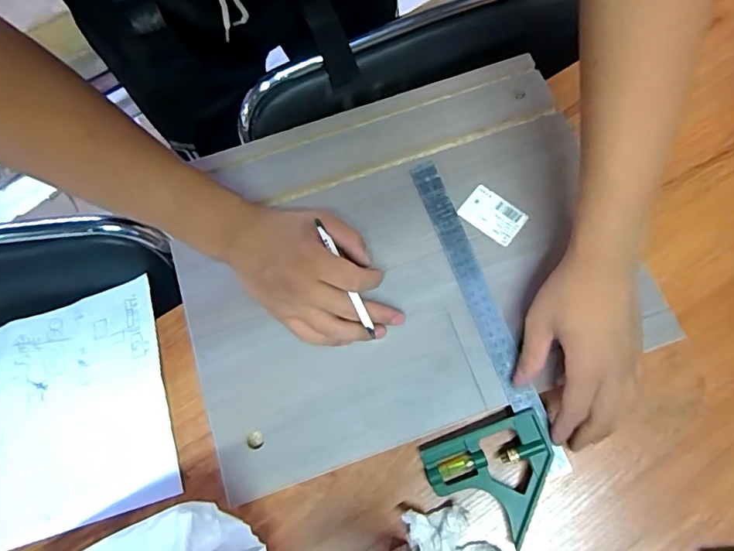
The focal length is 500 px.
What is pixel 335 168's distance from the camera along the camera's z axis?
0.512 m

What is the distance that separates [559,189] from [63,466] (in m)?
0.515

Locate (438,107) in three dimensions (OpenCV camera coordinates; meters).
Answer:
(0.076, -0.176, 0.521)

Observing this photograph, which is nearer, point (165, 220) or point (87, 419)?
point (165, 220)

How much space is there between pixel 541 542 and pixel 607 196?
0.285 m

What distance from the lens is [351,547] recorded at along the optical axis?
41.9cm

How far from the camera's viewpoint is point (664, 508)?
39.9 cm

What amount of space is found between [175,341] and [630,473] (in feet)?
1.385

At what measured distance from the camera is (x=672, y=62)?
281 millimetres

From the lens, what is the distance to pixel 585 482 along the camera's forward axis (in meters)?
0.413

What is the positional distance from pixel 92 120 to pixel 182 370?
230mm

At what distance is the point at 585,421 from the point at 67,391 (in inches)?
17.89

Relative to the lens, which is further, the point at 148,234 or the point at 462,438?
the point at 148,234

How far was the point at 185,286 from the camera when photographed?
476 millimetres

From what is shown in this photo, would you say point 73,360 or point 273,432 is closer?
point 273,432

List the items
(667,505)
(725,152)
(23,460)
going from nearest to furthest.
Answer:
(667,505) < (23,460) < (725,152)

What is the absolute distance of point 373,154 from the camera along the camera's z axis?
0.511 meters

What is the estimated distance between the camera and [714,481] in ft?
1.332

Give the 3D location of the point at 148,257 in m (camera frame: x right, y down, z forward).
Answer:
(-0.216, -0.018, 0.505)

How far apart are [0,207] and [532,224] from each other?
1.429 meters

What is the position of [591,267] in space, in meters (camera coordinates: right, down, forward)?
(0.162, -0.006, 0.352)

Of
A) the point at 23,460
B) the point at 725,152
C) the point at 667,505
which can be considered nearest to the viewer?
the point at 667,505

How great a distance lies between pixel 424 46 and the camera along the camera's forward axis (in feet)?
1.745
